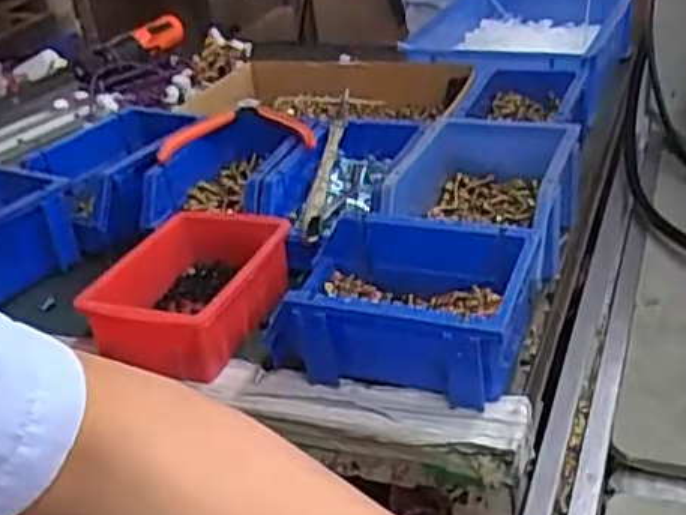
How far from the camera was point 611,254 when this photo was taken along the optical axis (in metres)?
0.710

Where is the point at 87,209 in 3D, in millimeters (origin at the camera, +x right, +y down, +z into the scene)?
(-204, -37, 719)

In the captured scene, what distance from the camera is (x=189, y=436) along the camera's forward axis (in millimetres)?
357

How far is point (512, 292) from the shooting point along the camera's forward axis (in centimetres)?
50.3

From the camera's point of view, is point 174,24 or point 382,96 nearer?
point 382,96

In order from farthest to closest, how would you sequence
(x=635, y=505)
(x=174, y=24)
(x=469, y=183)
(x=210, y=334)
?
1. (x=174, y=24)
2. (x=469, y=183)
3. (x=210, y=334)
4. (x=635, y=505)

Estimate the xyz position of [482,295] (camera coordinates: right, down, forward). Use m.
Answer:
(0.092, 0.025, 0.564)

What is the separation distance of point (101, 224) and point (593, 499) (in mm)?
445

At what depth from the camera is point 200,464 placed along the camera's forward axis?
0.352 m

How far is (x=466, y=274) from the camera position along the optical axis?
0.567m

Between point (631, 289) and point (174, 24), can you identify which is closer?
point (631, 289)

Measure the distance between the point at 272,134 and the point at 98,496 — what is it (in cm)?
48.5

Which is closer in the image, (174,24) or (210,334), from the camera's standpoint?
(210,334)

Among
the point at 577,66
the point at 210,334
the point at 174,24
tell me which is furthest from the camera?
the point at 174,24

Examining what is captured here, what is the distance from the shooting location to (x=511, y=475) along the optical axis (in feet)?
1.570

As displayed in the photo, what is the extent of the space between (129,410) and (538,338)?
0.313m

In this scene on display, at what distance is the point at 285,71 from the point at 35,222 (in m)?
0.333

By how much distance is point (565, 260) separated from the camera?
67.5 cm

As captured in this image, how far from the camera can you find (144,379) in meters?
0.369

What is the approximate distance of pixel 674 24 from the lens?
2.691ft

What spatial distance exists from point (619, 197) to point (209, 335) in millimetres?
421

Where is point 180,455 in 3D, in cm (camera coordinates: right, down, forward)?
(-6.5, 8.1, 35.3)

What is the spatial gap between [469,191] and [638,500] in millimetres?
309
